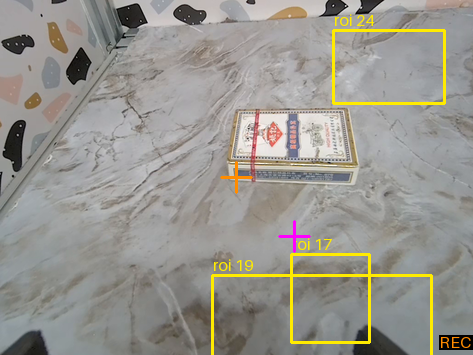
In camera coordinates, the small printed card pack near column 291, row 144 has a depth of 22 cm.
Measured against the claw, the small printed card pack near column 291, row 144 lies right.
